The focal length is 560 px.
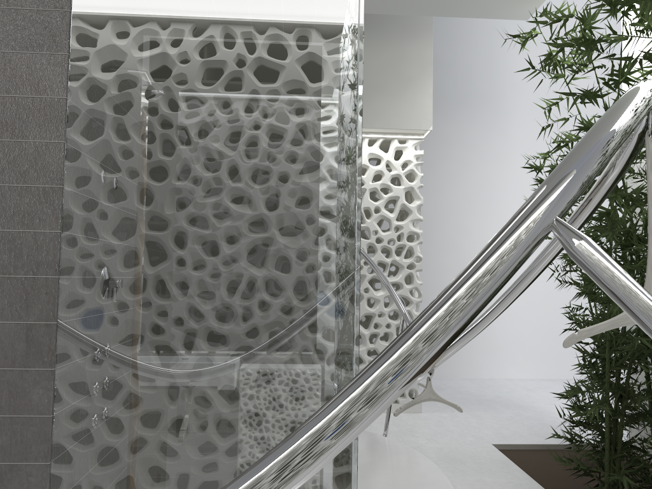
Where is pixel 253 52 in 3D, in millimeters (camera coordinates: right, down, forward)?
(-221, -586, 1723)

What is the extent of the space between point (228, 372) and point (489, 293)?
1055 mm

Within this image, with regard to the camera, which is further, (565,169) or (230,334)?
(230,334)

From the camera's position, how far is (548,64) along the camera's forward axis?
14.9 feet

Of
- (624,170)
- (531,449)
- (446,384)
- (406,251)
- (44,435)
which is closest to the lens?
(44,435)

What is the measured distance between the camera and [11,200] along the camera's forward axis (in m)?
1.65

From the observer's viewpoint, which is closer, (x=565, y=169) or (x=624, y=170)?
(x=565, y=169)

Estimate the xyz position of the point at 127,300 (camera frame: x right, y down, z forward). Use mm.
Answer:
(-584, 165, 1658)

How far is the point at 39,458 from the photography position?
1616mm

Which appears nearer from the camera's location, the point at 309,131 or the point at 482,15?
the point at 309,131

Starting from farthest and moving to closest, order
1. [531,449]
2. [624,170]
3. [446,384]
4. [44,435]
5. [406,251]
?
[446,384], [406,251], [531,449], [624,170], [44,435]

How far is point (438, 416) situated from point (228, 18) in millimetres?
5394

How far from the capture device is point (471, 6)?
517 cm

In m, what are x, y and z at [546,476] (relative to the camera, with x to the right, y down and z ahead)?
(1.75, 1.84, 4.48)

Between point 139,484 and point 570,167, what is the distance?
1.44 m

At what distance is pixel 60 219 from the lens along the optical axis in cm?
166

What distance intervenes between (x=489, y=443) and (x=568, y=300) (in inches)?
173

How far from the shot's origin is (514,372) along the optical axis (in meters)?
8.70

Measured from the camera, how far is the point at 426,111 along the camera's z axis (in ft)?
20.1

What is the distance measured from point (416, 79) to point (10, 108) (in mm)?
5060

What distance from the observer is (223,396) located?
65.2 inches

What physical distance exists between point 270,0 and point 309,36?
165mm

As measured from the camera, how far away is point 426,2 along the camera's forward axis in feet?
16.8
